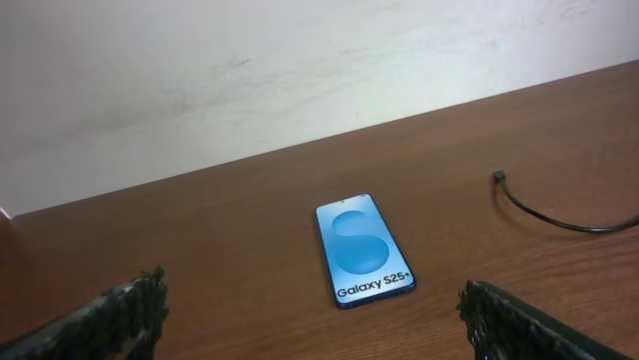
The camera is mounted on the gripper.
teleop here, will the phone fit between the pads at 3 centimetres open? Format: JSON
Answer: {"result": false}
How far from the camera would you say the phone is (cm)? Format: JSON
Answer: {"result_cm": 32.0}
